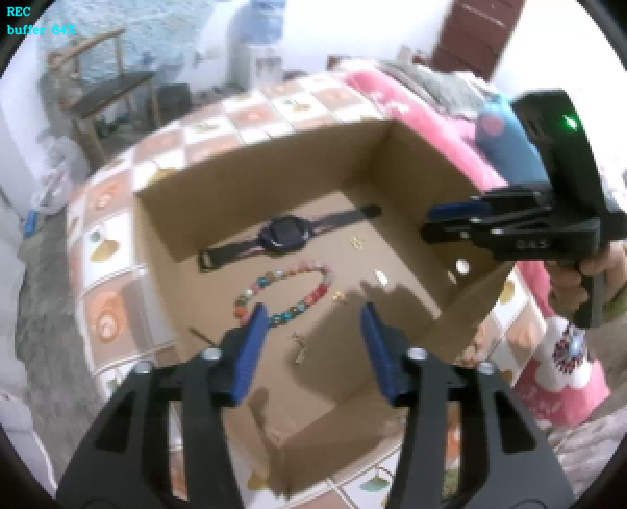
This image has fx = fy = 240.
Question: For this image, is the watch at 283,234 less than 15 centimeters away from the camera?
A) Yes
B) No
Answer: B) No

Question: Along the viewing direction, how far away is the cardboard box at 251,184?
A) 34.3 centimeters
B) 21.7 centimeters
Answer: B) 21.7 centimeters

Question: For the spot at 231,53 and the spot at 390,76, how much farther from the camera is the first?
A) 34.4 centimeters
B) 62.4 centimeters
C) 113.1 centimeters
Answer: B) 62.4 centimeters

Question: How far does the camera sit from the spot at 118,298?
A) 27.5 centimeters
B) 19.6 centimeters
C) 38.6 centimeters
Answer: B) 19.6 centimeters

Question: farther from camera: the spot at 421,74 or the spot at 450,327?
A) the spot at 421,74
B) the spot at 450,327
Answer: A) the spot at 421,74

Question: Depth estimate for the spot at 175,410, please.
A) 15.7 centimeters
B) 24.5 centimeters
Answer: A) 15.7 centimeters

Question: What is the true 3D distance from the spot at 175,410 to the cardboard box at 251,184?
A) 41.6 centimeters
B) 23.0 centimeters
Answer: B) 23.0 centimeters

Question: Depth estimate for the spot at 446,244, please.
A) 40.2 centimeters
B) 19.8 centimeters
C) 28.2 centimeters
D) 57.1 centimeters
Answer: C) 28.2 centimeters

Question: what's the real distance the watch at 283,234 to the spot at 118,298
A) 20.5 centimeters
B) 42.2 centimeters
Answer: A) 20.5 centimeters

